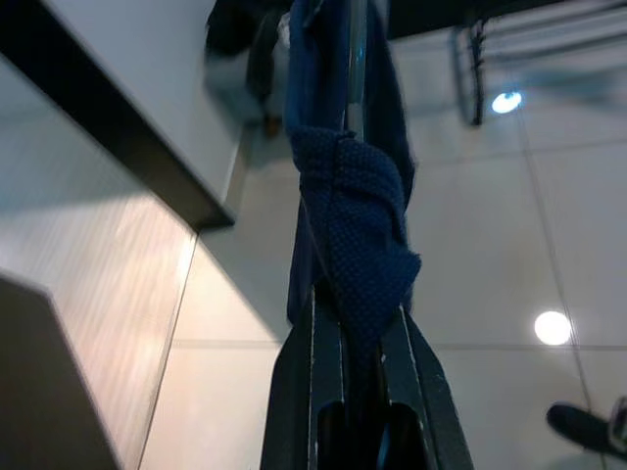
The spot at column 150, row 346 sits 41.2 in from the camera.
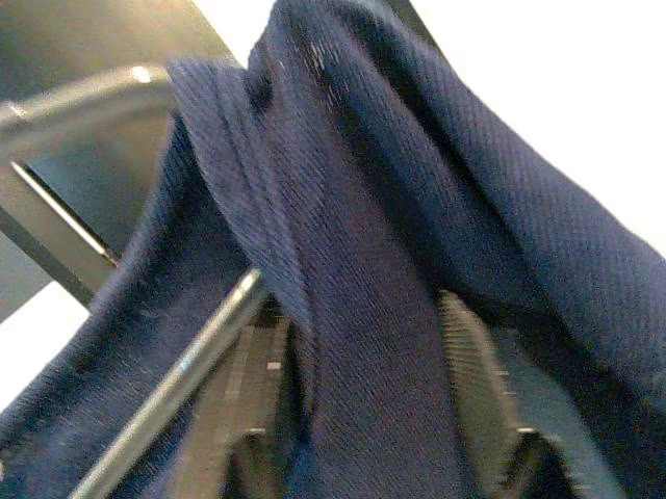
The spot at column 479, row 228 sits 3.1 in from the camera.
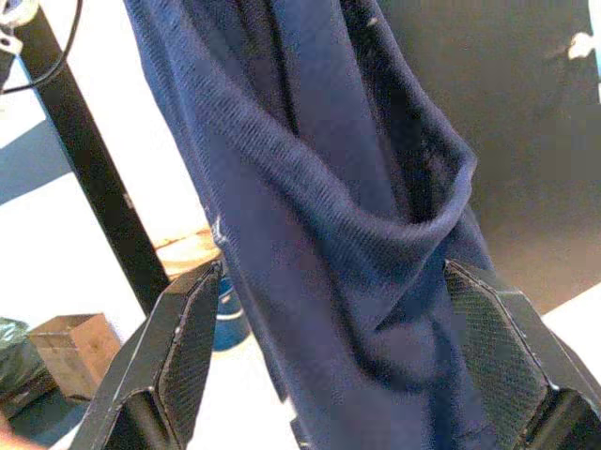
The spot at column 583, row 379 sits 2.6 in from the camera.
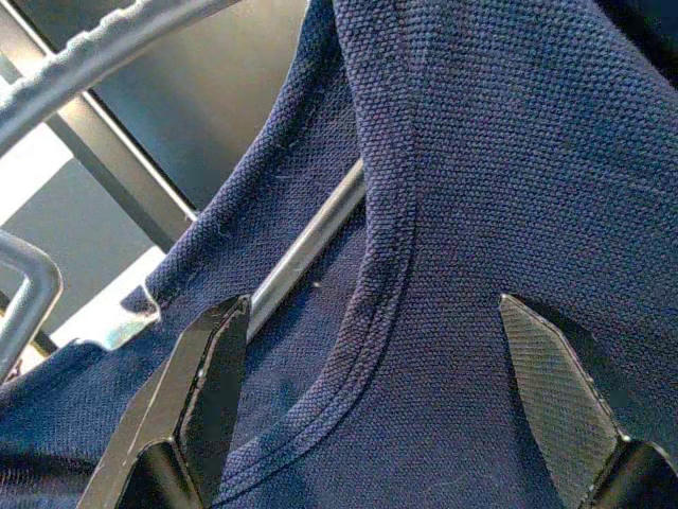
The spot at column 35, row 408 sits 5.0 in from the camera.
